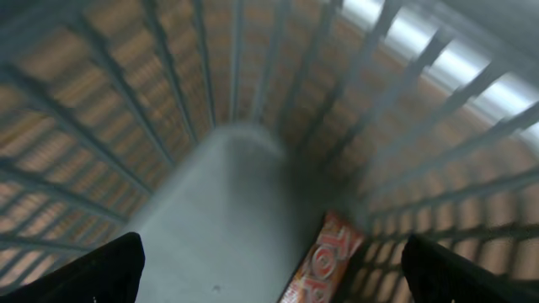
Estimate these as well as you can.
> Say how far the tool tip is from the red snack bag at pixel column 312, row 289. Answer in centimetres. Roughly is fine.
22 cm
